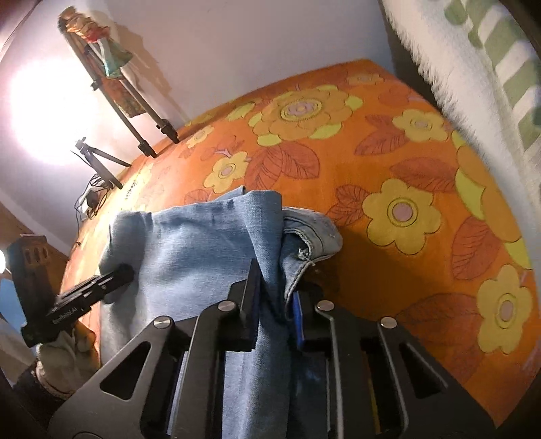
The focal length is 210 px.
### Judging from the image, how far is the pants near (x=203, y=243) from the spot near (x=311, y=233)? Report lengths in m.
approx. 0.086 metres

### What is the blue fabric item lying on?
An orange cloth with a flower pattern

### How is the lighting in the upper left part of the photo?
It is very bright there, with a washed-out glare.

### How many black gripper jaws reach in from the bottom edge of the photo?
Two

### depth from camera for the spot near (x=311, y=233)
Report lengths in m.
approx. 0.113 metres

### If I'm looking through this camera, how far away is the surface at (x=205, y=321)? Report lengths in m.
approx. 0.067 metres

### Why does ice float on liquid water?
Ice floats because it is less dense than liquid water.

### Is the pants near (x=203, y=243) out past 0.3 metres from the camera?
no

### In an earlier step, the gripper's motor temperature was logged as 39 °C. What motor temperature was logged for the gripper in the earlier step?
39 °C

